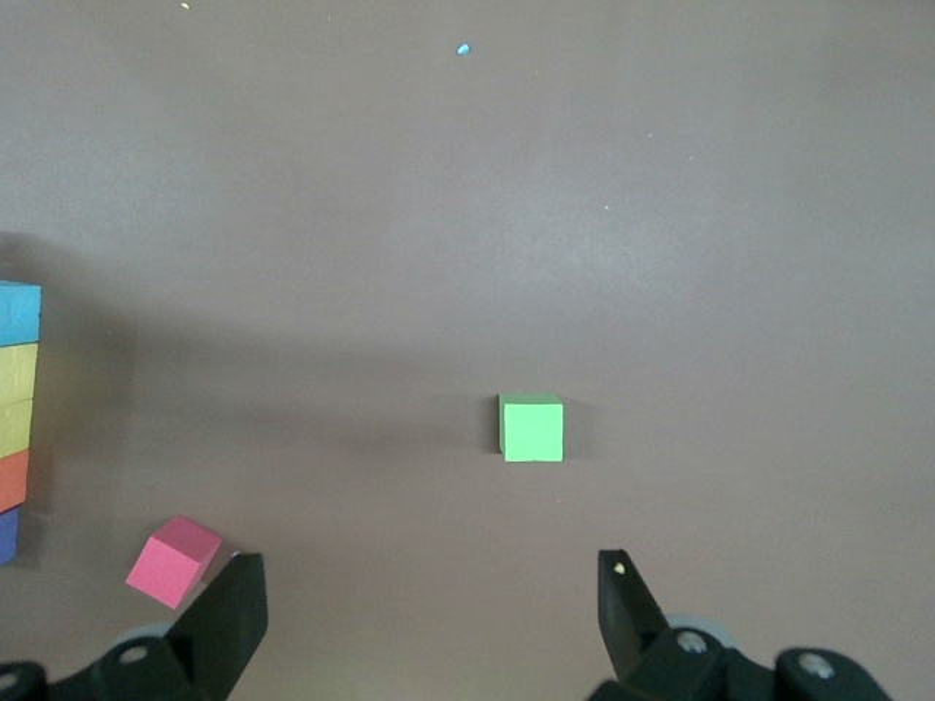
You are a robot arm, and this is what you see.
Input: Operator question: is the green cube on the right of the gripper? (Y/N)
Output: Y
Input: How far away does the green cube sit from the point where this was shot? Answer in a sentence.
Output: The green cube sits about 56.8 cm away.
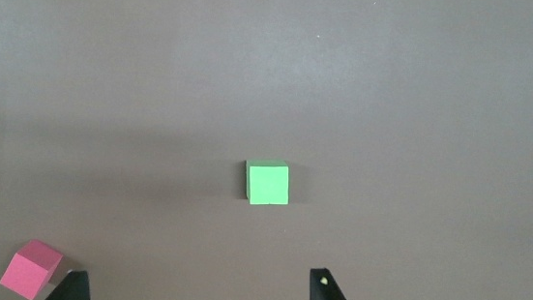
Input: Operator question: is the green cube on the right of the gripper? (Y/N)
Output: Y
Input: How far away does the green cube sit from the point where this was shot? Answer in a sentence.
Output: The green cube sits about 56.9 cm away.
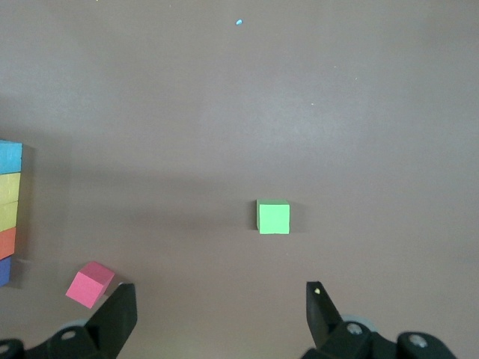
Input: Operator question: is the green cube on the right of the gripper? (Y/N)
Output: Y
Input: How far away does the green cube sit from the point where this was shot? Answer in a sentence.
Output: The green cube sits about 56.9 cm away.
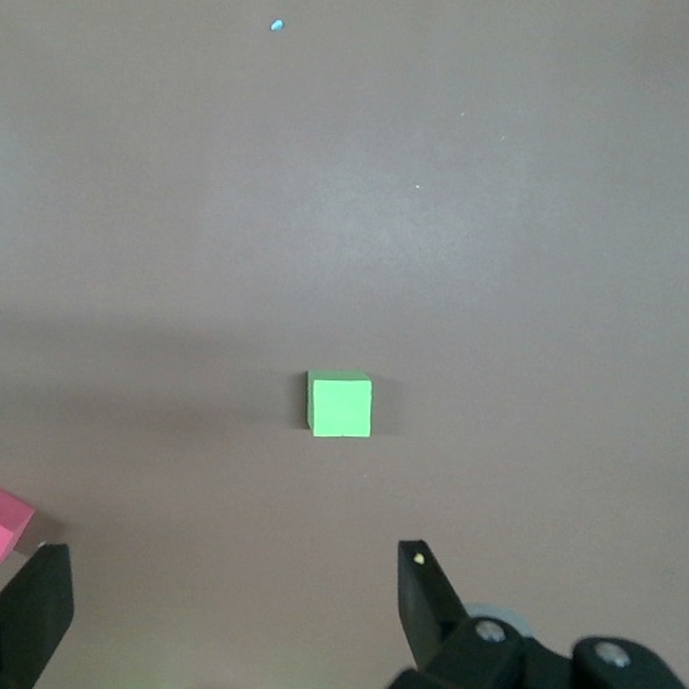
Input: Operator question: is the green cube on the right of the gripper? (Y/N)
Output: Y
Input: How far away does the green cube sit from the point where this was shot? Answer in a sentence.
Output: The green cube sits about 56.7 cm away.
